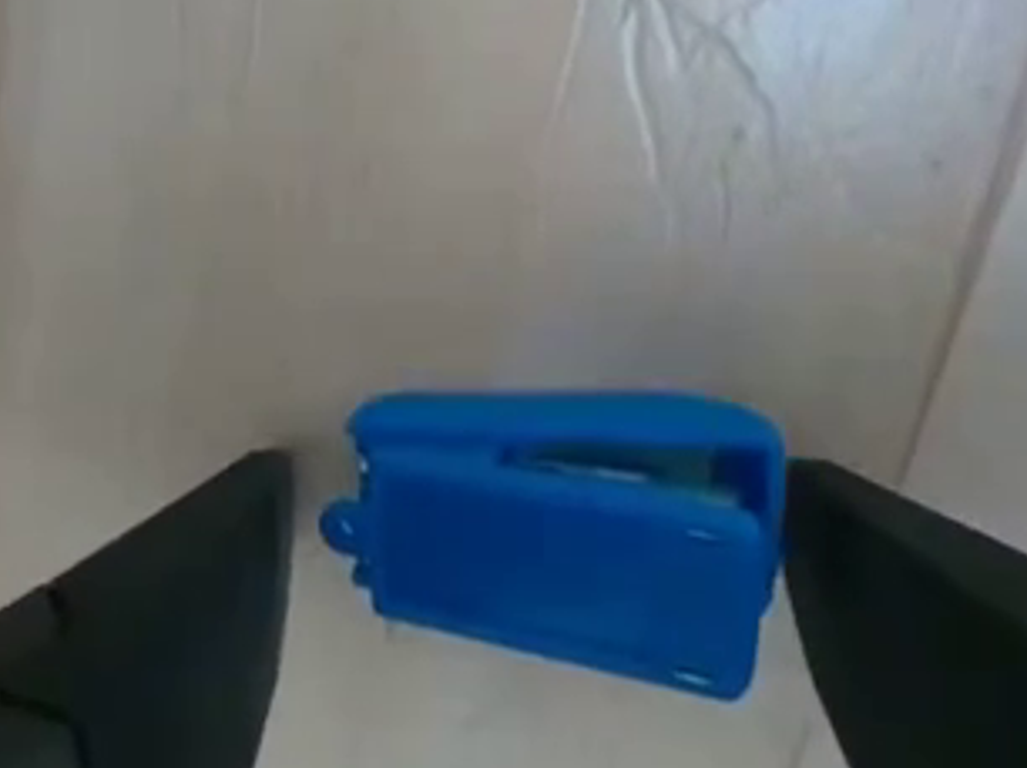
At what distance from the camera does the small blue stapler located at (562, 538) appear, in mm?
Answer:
91
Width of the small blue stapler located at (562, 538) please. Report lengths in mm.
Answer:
24
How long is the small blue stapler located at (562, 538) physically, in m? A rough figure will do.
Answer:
0.04
